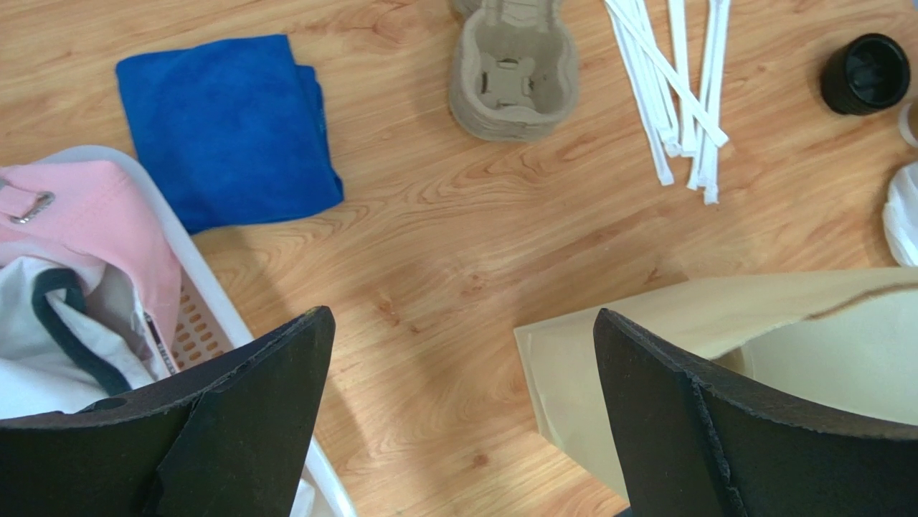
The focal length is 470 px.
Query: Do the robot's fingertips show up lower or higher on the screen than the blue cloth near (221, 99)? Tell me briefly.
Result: In the picture, the robot's fingertips appear lower than the blue cloth near (221, 99).
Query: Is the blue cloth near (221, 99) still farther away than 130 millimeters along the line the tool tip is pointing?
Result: yes
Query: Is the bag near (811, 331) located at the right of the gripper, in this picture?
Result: yes
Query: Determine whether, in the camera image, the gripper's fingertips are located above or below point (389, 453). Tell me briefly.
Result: In the camera image, the gripper's fingertips are above point (389, 453).
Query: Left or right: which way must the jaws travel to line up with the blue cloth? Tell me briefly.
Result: Left, as far as I can tell.
